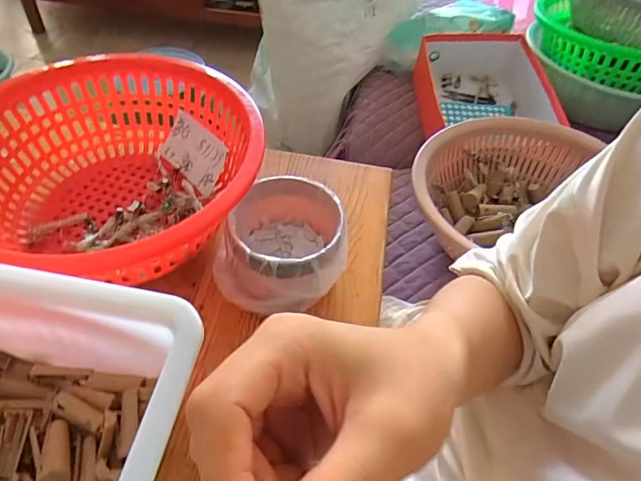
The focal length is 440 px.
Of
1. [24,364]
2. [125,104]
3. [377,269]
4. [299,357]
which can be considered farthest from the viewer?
[125,104]

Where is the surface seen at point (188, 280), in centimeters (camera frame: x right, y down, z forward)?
(-14.3, 4.3, 46.7)

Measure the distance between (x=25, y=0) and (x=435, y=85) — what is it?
1787 mm

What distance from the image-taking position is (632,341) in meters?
0.215

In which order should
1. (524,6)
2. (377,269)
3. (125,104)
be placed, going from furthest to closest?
(524,6), (125,104), (377,269)

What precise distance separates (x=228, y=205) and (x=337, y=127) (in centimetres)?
63.5

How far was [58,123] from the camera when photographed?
0.524 m

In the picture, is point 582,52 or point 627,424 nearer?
point 627,424

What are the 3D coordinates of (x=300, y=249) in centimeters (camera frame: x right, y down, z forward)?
(-2.3, 1.0, 48.3)

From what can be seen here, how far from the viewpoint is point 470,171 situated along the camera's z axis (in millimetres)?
681

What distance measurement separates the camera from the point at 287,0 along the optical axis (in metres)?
0.758

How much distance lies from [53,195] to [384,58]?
686mm

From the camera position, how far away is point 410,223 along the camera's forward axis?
2.251ft

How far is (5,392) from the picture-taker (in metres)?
0.356

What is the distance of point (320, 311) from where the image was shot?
1.516ft

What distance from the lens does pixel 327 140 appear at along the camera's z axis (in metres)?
1.014

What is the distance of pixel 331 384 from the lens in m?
0.139

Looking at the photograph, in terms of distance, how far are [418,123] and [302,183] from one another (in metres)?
0.451

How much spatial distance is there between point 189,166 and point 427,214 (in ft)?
1.019

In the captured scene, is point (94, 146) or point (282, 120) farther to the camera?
point (282, 120)

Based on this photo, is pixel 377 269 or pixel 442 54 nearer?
pixel 377 269

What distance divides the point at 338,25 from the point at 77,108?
50.1 cm

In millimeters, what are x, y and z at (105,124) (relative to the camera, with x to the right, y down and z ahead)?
(-286, -154, 559)
